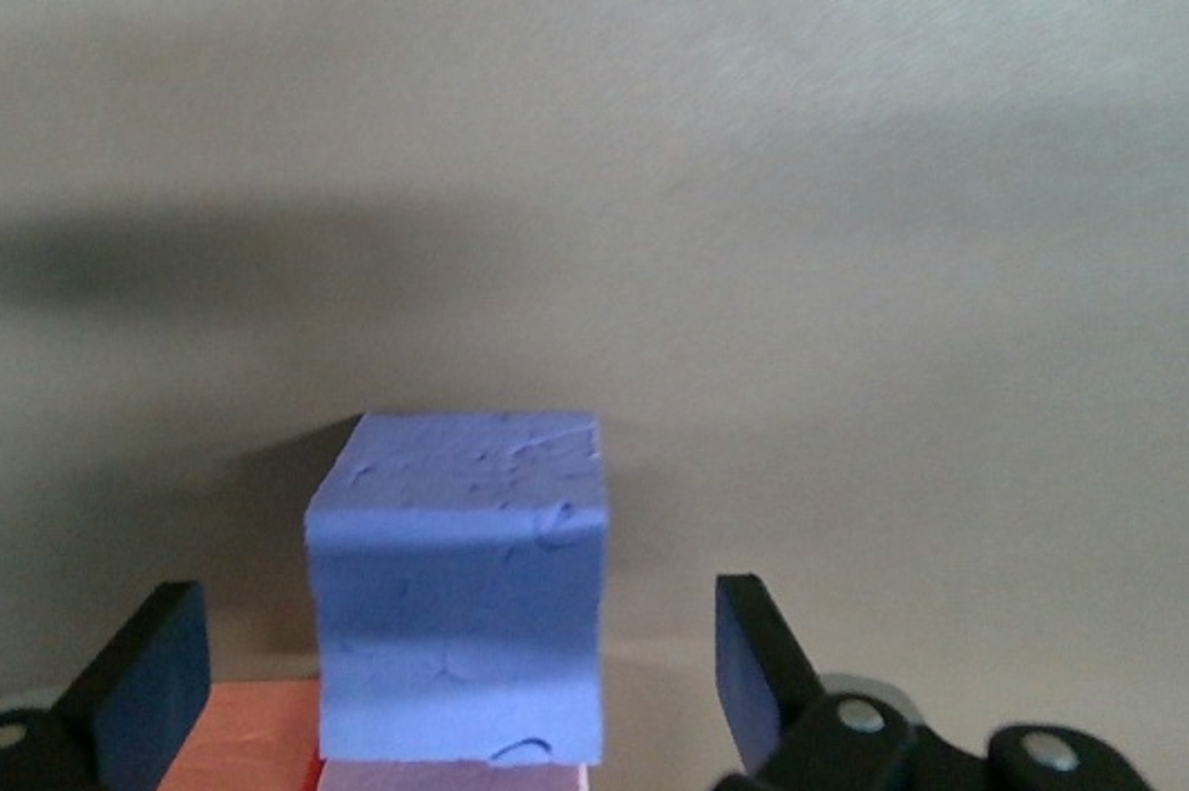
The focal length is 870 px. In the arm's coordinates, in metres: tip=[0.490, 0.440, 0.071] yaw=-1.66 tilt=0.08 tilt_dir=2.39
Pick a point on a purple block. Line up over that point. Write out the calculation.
Purple block: at (454, 584)
Going straight down, the gripper lands at: (468, 569)
Offset right in the picture ~ -0.003 m
Offset up in the picture ~ -0.003 m
Picture right, in the arm's axes = (cos(yaw), sin(yaw)) = (cos(-1.66), sin(-1.66)) = (-0.089, -0.996)
Picture up, in the arm's axes = (-sin(yaw), cos(yaw)) = (0.996, -0.089)
Move = offset right * picture right + offset up * picture up = -0.003 * (-0.089, -0.996) + (-0.003) * (0.996, -0.089) = (-0.003, 0.003) m
New position = tip + move = (0.490, 0.440) + (-0.003, 0.003) = (0.487, 0.443) m
Length of the move = sqrt((-0.003)**2 + 0.003**2) = 0.004 m
Lined up before moving (within 0.02 m)? 0.004 < 0.02, so yes
